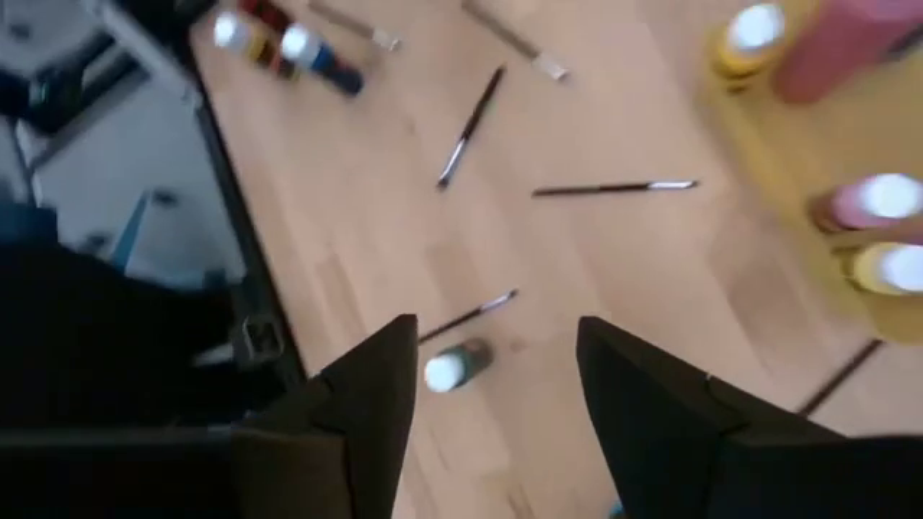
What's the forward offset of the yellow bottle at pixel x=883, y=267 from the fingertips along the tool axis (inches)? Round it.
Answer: Measured along the approach axis, the fingertips are short of the yellow bottle at pixel x=883, y=267 by 6 in.
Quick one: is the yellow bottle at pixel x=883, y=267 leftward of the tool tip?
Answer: nope
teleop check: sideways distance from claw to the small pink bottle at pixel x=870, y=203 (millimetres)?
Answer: With respect to the gripper tips, the lateral displacement of the small pink bottle at pixel x=870, y=203 is 235 mm right.
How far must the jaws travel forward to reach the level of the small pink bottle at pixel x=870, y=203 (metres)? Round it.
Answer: Measured along the approach axis, the fingertips are short of the small pink bottle at pixel x=870, y=203 by 0.18 m.
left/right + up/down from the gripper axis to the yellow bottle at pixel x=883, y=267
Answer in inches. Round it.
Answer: Aligning the claw with the yellow bottle at pixel x=883, y=267 in the gripper's own frame takes 10 in right and 2 in down.
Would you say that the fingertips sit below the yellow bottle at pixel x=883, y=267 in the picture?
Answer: Yep.
